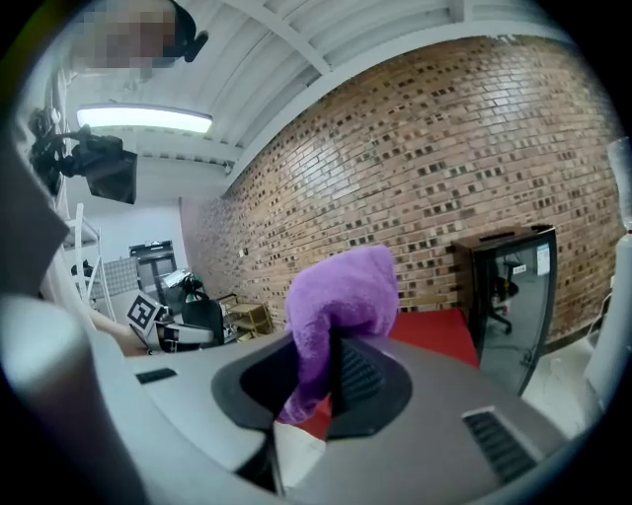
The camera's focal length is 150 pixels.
camera range to the cloth at (340, 301): 89 mm
depth at the point at (393, 137): 762 mm
Euclidean the point at (176, 244)–the cloth at (340, 301): 6991 mm
the point at (176, 244) distance from viewpoint: 4530 mm
the point at (346, 203) camera range: 1041 mm
depth reading for the point at (281, 225): 1457 mm
